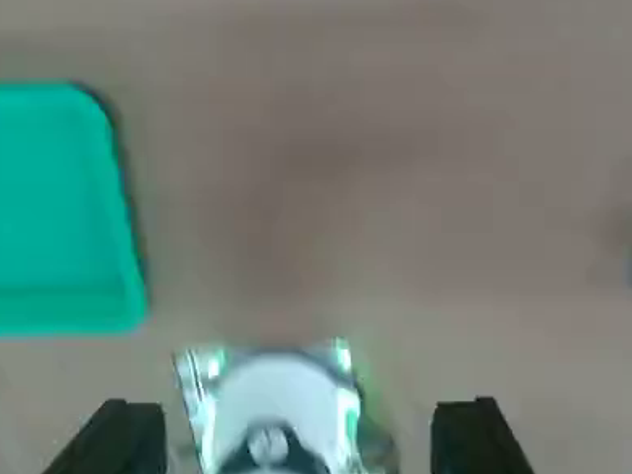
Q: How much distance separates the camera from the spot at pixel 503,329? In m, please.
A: 0.689 m
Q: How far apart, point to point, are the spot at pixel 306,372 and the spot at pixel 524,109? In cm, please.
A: 35.1 cm
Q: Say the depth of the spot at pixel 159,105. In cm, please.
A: 55.5 cm
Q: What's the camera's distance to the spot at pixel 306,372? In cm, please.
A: 67.8 cm
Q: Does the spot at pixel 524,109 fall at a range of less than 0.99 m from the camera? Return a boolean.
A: True
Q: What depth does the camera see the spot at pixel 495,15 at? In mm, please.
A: 508 mm
